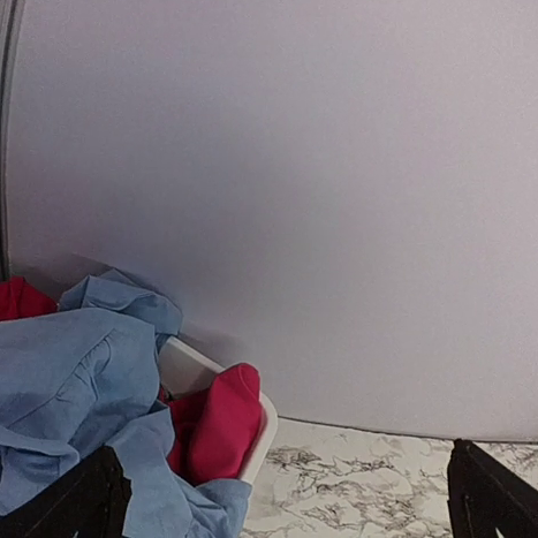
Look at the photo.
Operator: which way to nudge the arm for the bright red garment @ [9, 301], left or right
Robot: Looks like left.
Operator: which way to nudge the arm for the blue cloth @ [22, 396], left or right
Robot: Looks like left.
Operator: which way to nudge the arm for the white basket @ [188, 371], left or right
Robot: Looks like left.
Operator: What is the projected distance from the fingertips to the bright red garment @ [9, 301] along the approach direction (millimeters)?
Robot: Roughly 263 mm ahead of the tips.
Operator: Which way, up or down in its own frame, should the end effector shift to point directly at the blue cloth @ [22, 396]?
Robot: In the end effector's frame, the vertical direction toward the blue cloth @ [22, 396] is down.
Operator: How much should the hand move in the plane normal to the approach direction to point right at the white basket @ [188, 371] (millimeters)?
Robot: To center the white basket @ [188, 371] on the tool axis, the gripper moves 109 mm left and 197 mm down.
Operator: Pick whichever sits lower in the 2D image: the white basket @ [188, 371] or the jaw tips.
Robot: In the 2D image, the jaw tips appear lower than the white basket @ [188, 371].
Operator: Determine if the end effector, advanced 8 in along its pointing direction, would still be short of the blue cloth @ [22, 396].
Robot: No
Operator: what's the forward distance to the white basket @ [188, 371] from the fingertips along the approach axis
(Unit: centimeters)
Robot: 27.7 cm forward.
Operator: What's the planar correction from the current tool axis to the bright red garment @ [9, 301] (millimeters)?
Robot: The gripper should go 318 mm left and 103 mm down.
